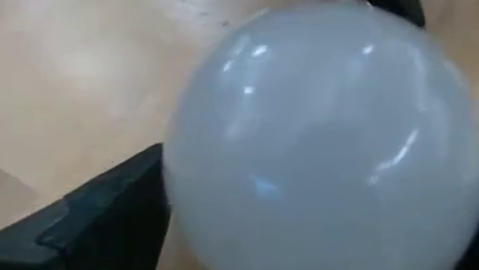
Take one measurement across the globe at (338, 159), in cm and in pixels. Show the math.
Actual size ≈ 5.9 cm
Edge pixels: (173, 212), (475, 116)
Apparent size = √((475 − 173)² + (212 − 116)²) = 317 px
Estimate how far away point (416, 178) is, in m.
0.069
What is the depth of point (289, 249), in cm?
6.9
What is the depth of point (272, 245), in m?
0.069
